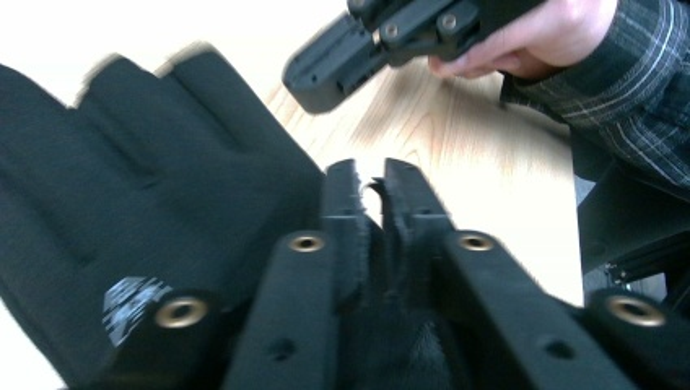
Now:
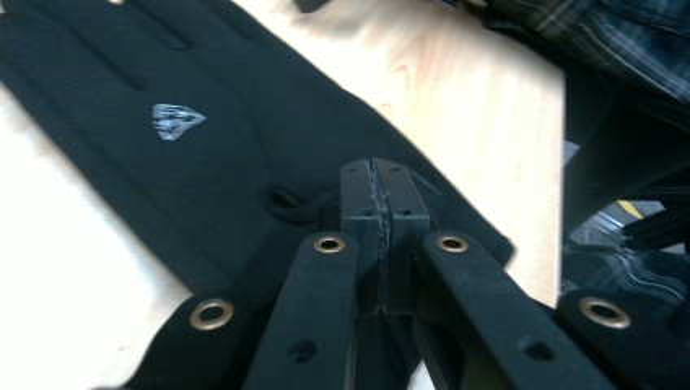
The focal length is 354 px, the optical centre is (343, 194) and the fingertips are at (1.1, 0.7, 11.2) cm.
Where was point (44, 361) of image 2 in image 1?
out of view
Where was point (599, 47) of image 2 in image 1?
[625, 143]
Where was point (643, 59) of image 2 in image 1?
[665, 157]
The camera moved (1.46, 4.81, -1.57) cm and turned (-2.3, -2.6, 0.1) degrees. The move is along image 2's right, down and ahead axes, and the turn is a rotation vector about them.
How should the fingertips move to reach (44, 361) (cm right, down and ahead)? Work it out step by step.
Same point in image 1: out of view, so can't triangulate
Estimated depth ≈ 10.3 cm
Right of the camera = (x − centre x) × depth / focal length = (44 − 343) × 10.3 / 354 = -8.7 cm
Down from the camera = (y − centre y) × depth / focal length = (361 − 194) × 10.3 / 354 = 4.9 cm
From the fingertips = (right, down, depth) − fingertips = (-8.7, 4.9, 10.3) − (1.1, 0.7, 11.2) = (-9.8, 4.2, -0.9) cm
Would closing now pinch that exact spot? no
